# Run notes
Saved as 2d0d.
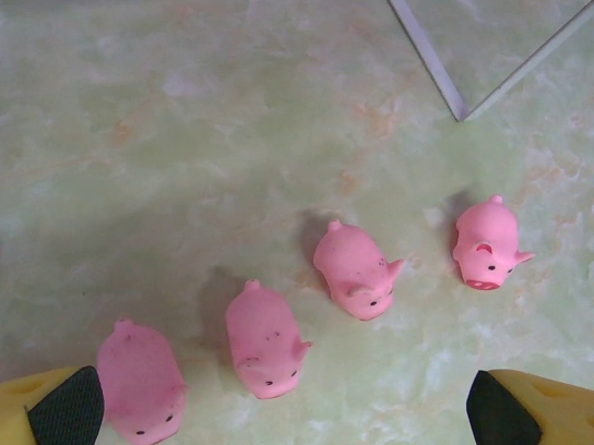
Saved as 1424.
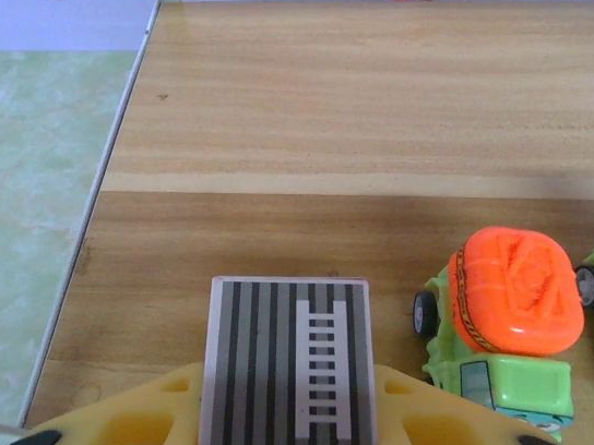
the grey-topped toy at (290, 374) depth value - 6.4cm.
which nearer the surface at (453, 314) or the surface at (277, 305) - The surface at (277, 305).
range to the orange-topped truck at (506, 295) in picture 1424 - 9.5cm.
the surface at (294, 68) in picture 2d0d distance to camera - 26.2cm.
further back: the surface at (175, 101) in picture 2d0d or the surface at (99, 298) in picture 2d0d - The surface at (175, 101) in picture 2d0d.
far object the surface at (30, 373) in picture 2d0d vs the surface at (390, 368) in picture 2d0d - The surface at (390, 368) in picture 2d0d.
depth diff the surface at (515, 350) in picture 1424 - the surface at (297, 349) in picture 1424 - 2.7cm.
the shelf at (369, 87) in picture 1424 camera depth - 18.0cm.
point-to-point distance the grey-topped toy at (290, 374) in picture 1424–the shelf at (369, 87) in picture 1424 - 14.4cm.
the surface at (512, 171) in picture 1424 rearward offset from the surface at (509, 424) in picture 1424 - 9.2cm.
